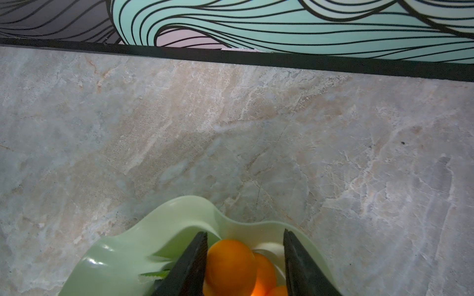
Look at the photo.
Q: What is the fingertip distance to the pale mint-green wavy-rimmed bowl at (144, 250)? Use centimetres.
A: 7.9
